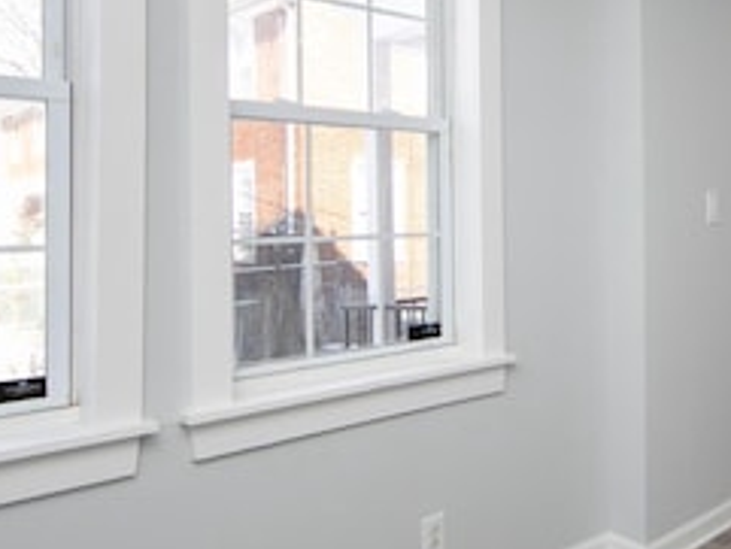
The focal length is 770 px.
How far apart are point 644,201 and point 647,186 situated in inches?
2.4

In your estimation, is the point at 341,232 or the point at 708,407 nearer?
the point at 341,232

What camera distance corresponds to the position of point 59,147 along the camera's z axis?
194cm

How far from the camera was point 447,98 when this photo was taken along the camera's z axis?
2562 mm

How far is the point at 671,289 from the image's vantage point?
2.79 metres

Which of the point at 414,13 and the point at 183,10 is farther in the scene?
the point at 414,13

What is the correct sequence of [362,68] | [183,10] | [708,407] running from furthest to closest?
[708,407] → [362,68] → [183,10]

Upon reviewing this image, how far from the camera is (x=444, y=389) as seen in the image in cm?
247

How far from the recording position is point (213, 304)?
208 cm

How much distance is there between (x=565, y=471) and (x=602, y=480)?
217mm

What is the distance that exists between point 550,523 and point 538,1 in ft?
6.08

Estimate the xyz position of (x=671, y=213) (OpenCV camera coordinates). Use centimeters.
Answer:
(118, -23, 277)

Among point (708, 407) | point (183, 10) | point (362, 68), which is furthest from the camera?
point (708, 407)

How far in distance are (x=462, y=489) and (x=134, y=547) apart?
0.98 metres

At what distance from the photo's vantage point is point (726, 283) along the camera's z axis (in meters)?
2.99

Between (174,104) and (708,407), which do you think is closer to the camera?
(174,104)

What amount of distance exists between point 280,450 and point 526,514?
3.24 feet

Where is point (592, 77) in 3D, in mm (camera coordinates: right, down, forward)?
(860, -744, 2758)

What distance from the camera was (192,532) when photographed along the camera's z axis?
6.86ft

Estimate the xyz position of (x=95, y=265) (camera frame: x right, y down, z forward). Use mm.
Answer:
(-560, -32, 1935)

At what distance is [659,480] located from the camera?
2797mm

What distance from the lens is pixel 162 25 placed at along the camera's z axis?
1985 mm

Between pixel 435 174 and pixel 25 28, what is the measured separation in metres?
1.19
